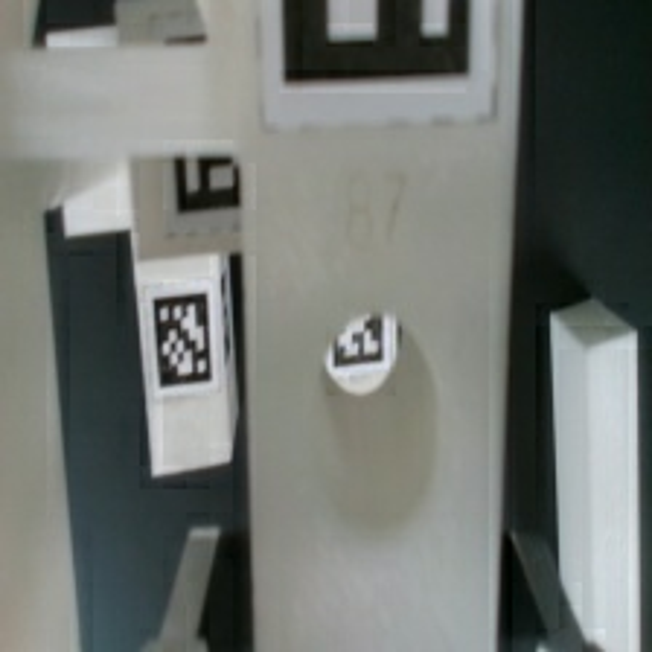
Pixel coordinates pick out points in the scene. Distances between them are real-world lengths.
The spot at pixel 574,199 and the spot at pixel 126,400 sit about 21.1 centimetres from each other.
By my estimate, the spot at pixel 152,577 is 22.8 centimetres from the camera.
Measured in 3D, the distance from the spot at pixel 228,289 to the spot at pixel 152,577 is 9.7 centimetres.
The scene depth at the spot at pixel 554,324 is 21.1 centimetres.
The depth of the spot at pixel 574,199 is 20.6 centimetres.
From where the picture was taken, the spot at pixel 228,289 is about 19.3 centimetres away.
